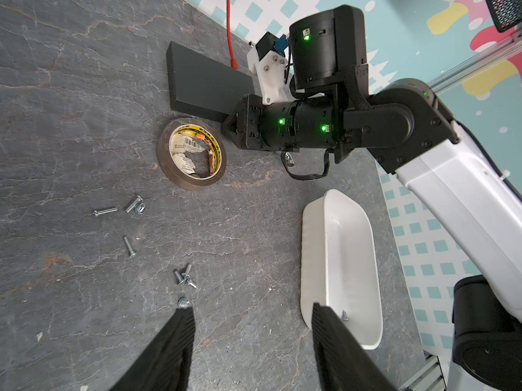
wrist view, fingers at the tape roll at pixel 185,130, up or down?
up
From the jaws, how far left or right is the tape roll in cm? Just the number. Use signs: + is left.
9.3
From fingertips to the white storage box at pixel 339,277, what's the distance in cm? Just the number.
42.4
How far must you still advance to be level with the long screw at pixel 98,212 in cm? Just the number.
14.7
Which side would I find the long screw at pixel 98,212 on relative to my fingers, left or right?
left
